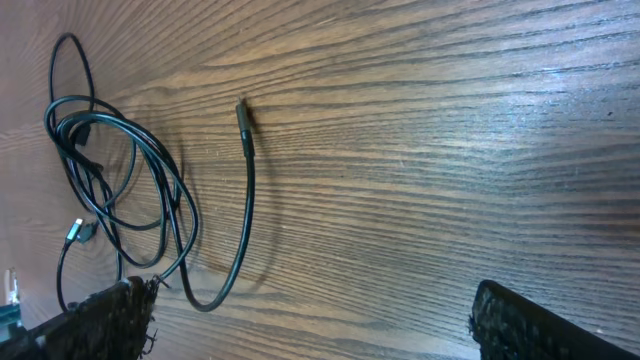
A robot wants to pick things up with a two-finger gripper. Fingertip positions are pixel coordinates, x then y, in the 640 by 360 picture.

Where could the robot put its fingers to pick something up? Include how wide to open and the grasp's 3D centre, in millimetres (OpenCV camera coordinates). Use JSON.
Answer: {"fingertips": [[232, 146], [271, 132]], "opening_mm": 40, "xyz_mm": [-44, -26, 217]}

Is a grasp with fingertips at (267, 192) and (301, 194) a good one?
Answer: No

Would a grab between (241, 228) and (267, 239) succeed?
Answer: Yes

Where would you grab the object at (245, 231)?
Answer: [[234, 213], [283, 227]]

